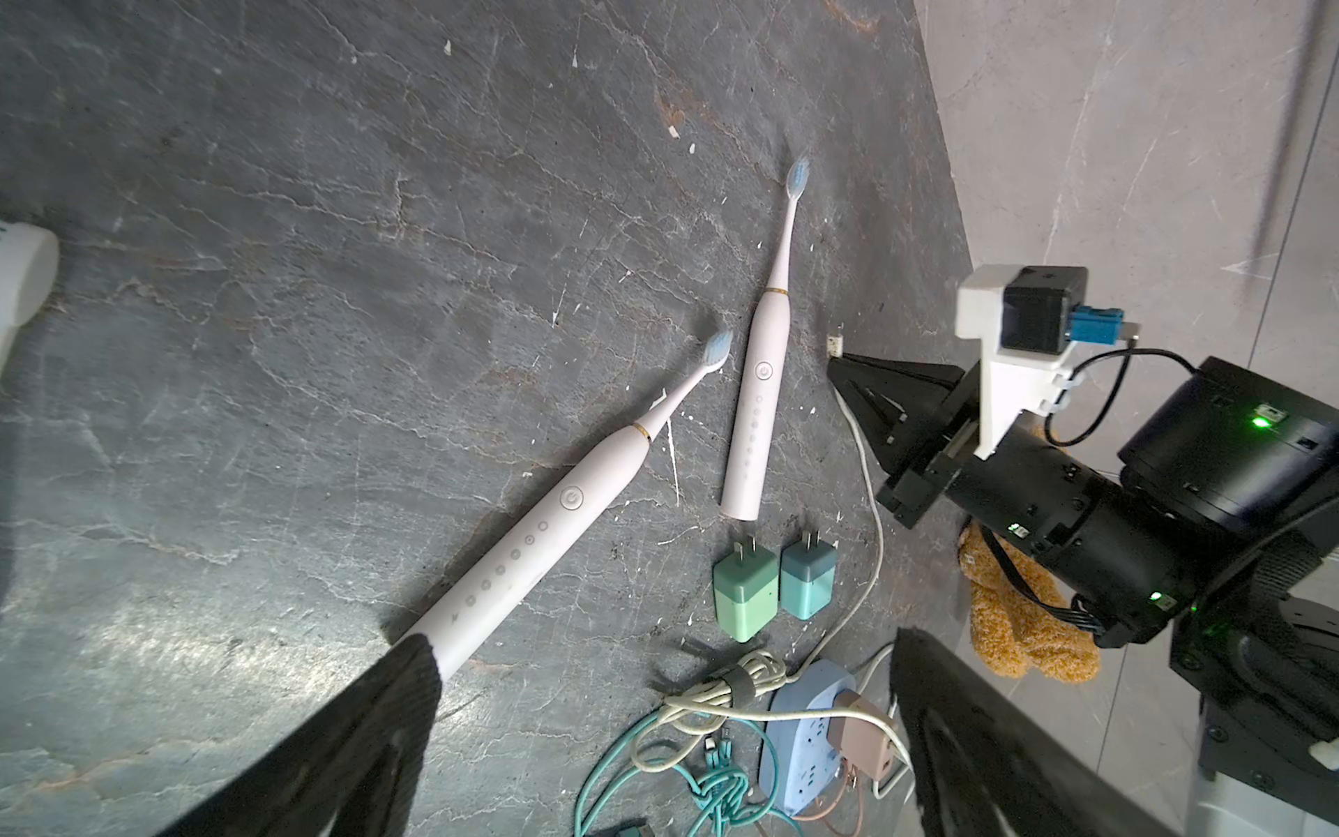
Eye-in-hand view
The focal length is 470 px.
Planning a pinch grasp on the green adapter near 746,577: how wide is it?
4.5 centimeters
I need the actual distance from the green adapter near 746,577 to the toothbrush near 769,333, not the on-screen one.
14.6 centimeters
